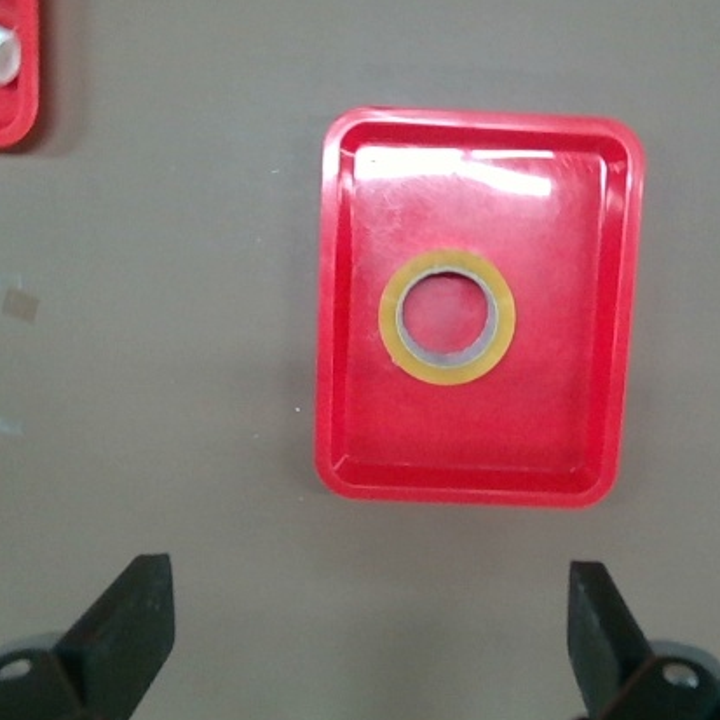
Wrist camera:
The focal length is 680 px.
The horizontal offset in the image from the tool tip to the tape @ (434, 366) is 2.6 cm to the right.
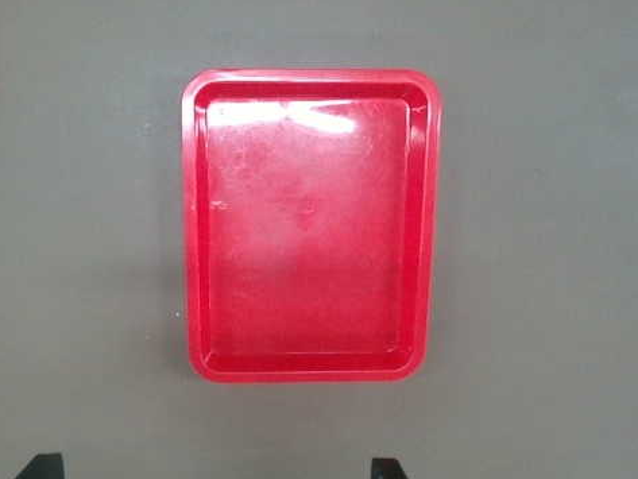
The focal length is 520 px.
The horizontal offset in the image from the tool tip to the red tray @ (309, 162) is 7.1 cm to the right.
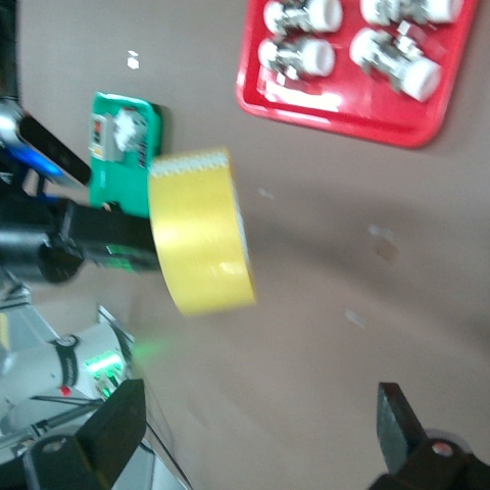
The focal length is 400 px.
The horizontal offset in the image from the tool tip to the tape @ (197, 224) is 4.6 cm to the left.
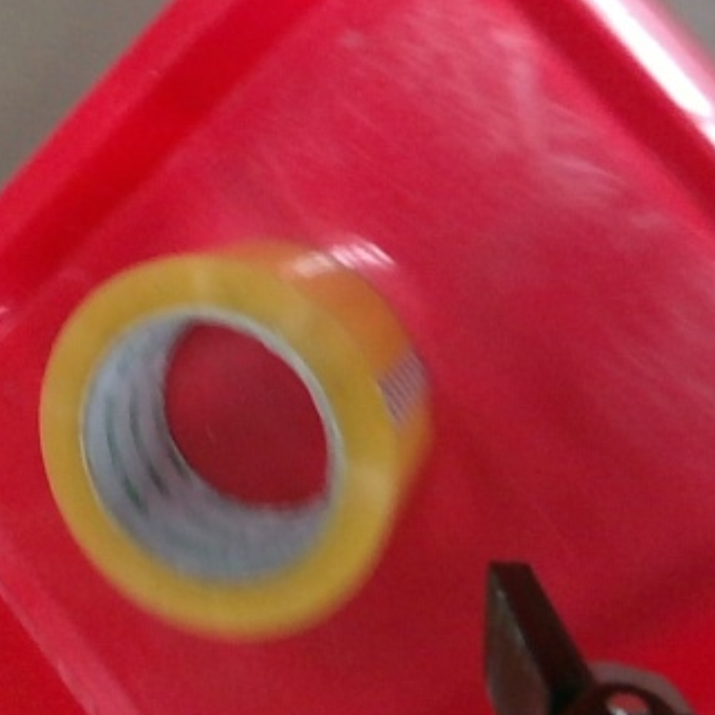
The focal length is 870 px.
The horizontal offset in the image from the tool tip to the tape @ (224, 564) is 1.0 cm to the left.
